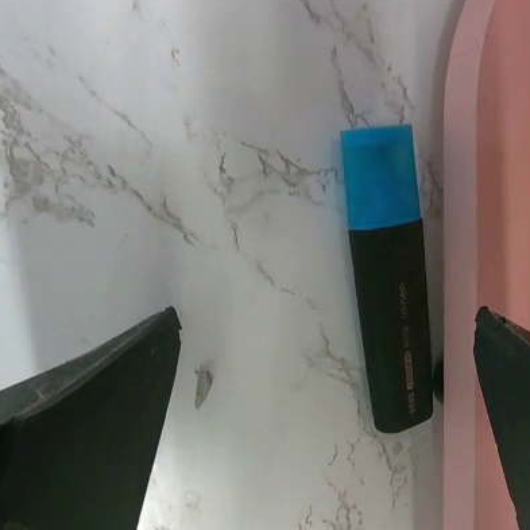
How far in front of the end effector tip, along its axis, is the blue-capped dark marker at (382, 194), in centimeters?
4.3 cm
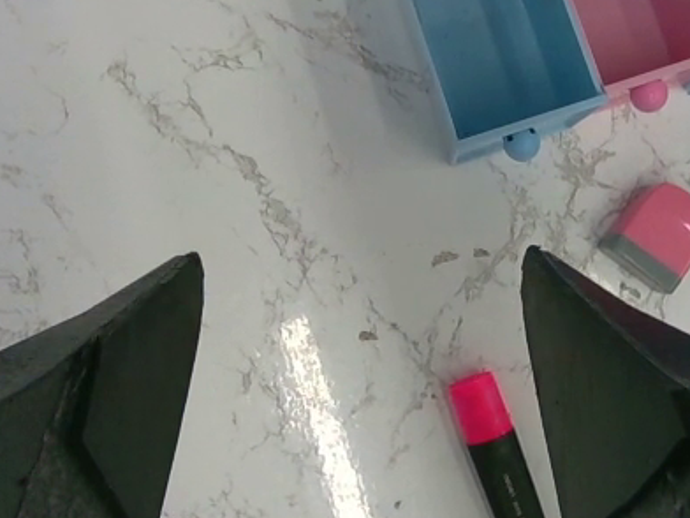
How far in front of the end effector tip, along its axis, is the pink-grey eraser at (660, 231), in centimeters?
13.6 cm
